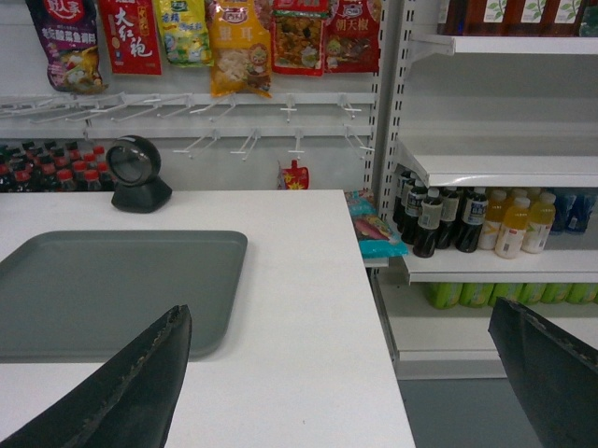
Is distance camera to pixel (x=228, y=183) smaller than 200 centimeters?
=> yes
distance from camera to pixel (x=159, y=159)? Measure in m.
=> 0.700 meters
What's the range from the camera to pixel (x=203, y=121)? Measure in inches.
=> 44.6 inches
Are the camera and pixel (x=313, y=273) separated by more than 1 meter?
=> no
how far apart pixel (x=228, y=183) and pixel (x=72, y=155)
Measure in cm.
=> 47.0 centimeters
